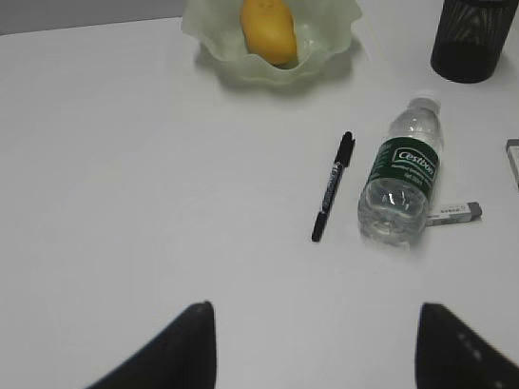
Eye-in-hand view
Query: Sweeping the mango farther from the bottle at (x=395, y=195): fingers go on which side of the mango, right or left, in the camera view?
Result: right
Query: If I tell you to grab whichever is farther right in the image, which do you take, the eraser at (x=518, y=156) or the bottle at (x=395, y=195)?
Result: the eraser
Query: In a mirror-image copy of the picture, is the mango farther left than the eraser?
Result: no
